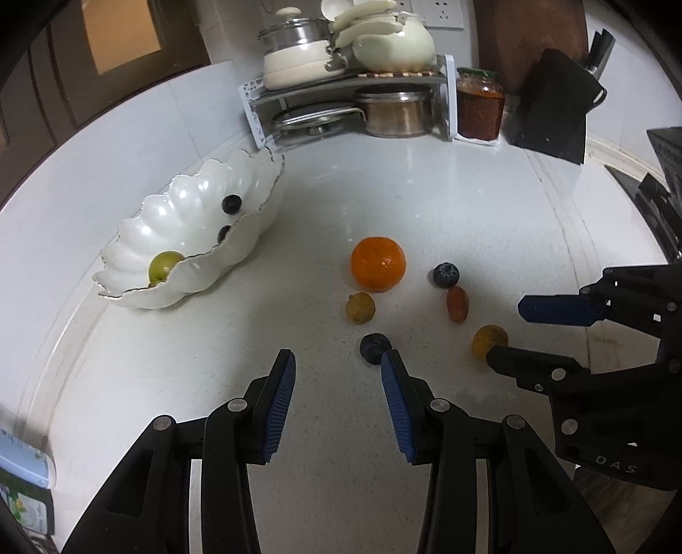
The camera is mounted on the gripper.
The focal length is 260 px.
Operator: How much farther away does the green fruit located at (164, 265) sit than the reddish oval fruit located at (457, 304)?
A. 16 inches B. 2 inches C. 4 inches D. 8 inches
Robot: B
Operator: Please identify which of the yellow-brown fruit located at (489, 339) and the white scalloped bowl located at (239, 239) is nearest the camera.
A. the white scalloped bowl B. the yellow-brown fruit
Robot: B
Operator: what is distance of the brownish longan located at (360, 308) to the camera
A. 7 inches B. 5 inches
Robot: A
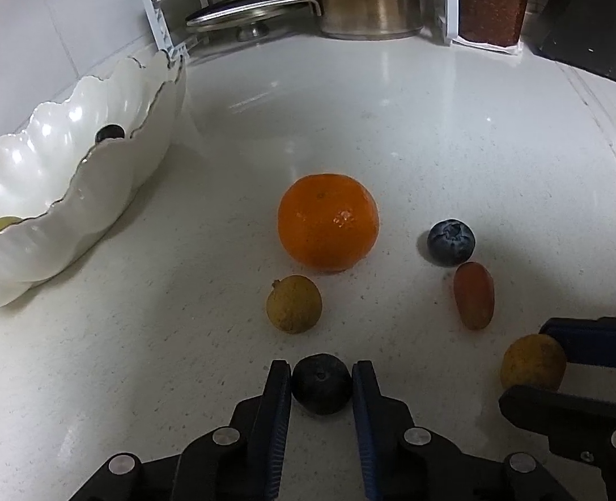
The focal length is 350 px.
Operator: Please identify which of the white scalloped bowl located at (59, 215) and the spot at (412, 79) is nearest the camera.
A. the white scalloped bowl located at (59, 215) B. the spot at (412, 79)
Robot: A
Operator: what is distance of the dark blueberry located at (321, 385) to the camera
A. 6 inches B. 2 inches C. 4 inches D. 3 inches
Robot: C
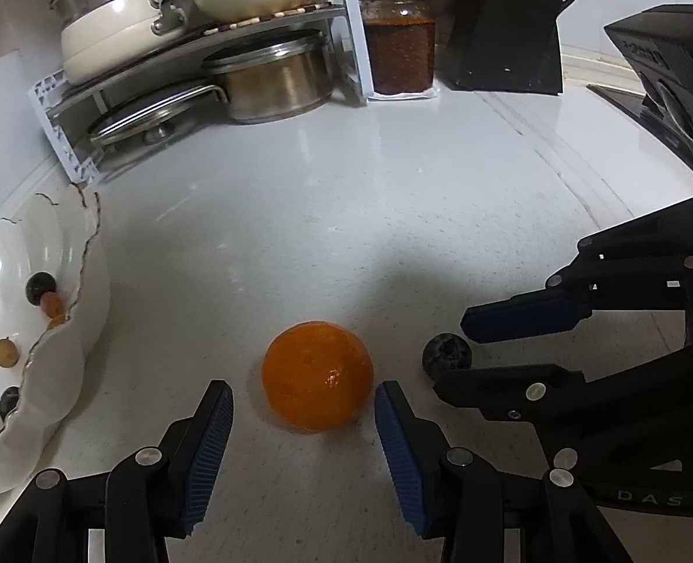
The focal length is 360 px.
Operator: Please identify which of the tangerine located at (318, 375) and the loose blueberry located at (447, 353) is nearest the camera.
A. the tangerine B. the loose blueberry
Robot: A
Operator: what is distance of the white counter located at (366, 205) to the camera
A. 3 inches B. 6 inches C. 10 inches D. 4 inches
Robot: C
